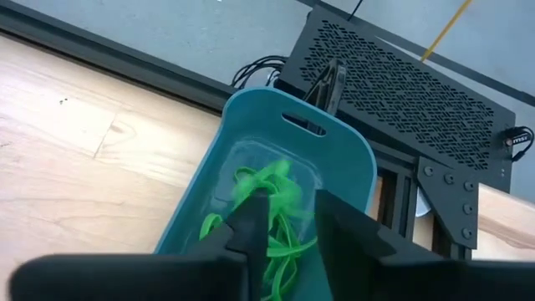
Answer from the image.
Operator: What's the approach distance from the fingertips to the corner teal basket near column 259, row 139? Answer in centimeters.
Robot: approx. 10.9 cm
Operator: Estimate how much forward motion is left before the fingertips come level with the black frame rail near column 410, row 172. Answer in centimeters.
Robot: approx. 11.0 cm
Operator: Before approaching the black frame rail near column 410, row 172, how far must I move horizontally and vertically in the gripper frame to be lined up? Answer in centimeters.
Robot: 10.7 cm to the right, then 4.0 cm down
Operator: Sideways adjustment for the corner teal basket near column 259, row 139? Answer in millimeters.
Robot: 19 mm to the left
